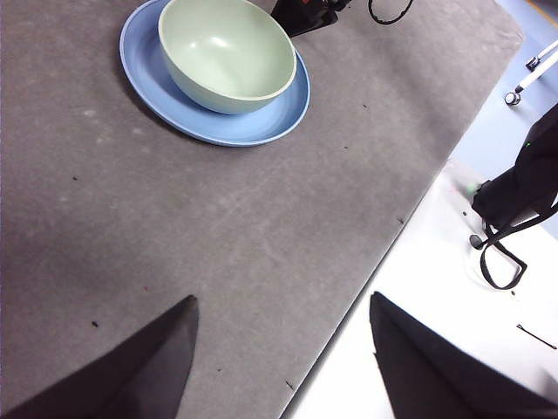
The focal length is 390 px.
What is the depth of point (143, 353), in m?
0.09
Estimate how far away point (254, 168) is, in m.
0.41
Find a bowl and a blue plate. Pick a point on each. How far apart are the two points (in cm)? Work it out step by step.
Bowl: at (229, 56), depth ≈ 46.0 cm
Blue plate: at (258, 127), depth ≈ 43.1 cm
Difference in the image plane ≈ 9.4 cm
Depth difference = 46.0 - 43.1 = 2.9 cm
Total distance = √(difference in the image plane² + depth difference²) = √(9.4² + 2.9²) = 9.8 cm
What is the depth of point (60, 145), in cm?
34.1
